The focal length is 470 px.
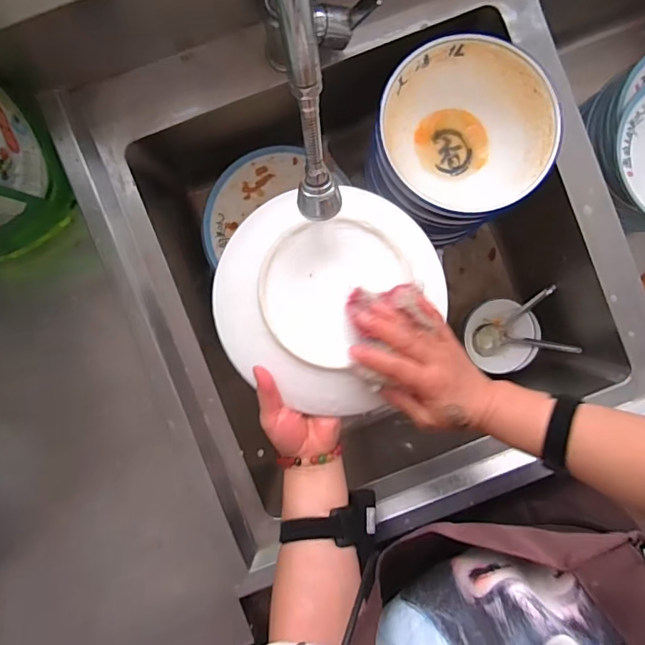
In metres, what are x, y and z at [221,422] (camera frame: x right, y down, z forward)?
(-0.128, 0.126, 0.601)

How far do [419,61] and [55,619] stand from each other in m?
0.86

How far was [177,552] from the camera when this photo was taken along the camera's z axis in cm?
63.6

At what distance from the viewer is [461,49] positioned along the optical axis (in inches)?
20.66

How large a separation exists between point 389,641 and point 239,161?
621mm

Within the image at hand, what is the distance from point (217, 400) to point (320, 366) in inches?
7.98

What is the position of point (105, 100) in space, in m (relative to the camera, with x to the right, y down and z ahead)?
(-0.269, -0.278, 0.572)

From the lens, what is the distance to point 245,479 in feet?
1.99

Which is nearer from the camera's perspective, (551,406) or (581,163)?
(551,406)

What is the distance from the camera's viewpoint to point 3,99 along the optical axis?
500mm

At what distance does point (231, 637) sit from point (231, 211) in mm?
589

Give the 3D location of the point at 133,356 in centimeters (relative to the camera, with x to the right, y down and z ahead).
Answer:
(-23.7, 4.1, 59.0)

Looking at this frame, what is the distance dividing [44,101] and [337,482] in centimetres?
55.4

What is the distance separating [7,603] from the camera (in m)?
0.65

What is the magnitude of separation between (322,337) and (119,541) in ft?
1.43

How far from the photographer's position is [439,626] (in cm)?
30.9

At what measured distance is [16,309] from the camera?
2.010 ft

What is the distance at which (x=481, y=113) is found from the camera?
569 mm

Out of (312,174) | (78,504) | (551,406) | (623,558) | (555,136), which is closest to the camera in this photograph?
(623,558)

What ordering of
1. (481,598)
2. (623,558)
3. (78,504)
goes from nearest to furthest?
(623,558) < (481,598) < (78,504)

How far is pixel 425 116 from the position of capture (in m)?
0.58

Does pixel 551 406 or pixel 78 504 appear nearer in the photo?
pixel 551 406

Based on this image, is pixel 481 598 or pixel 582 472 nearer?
pixel 481 598
